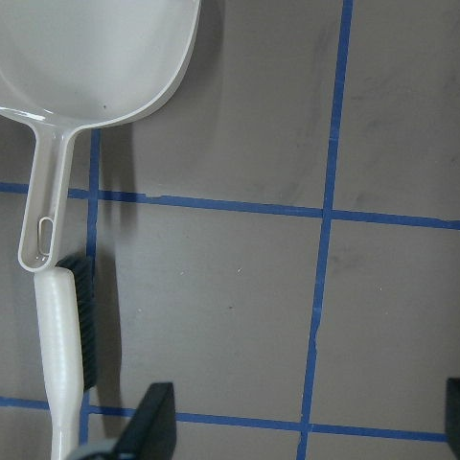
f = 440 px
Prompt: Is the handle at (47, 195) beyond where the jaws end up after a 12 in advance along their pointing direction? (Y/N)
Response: N.

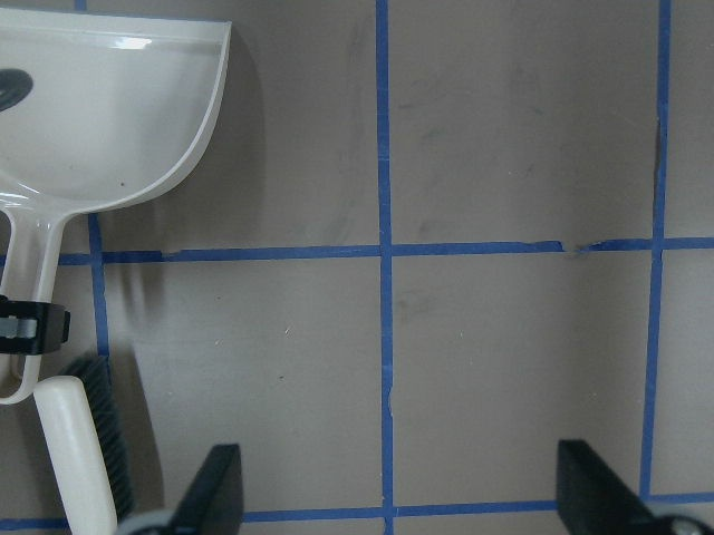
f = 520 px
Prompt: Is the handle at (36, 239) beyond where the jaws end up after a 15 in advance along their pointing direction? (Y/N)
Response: N.

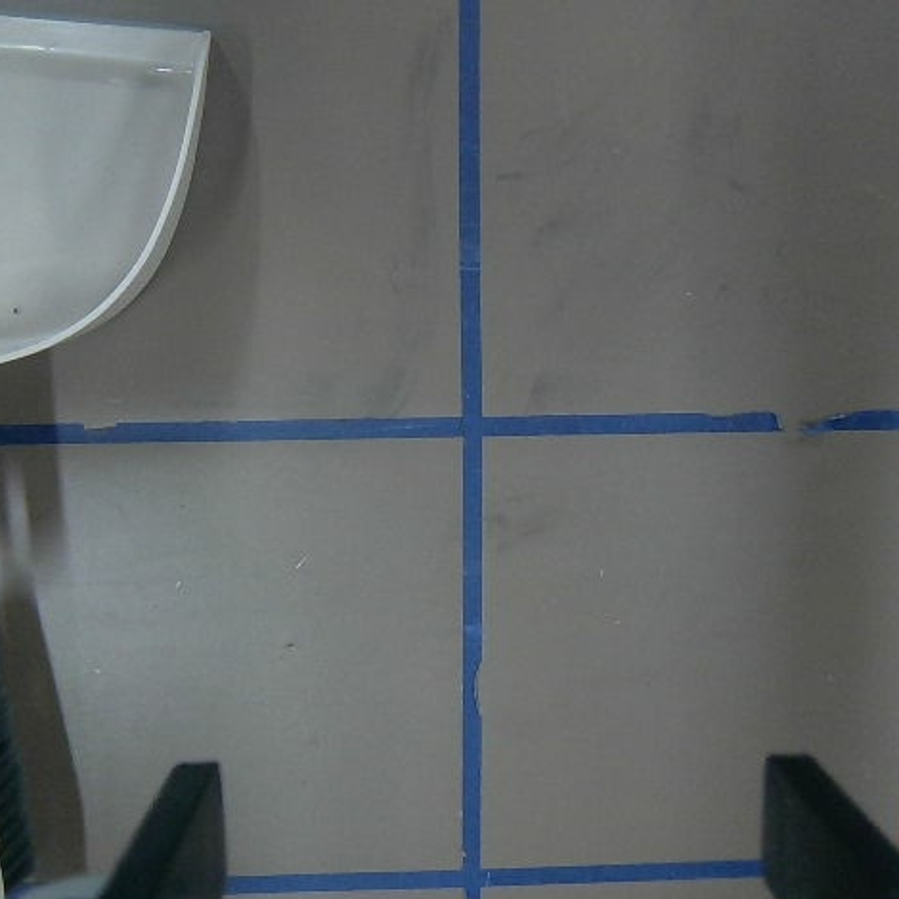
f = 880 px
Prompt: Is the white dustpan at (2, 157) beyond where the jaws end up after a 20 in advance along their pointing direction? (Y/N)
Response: N.

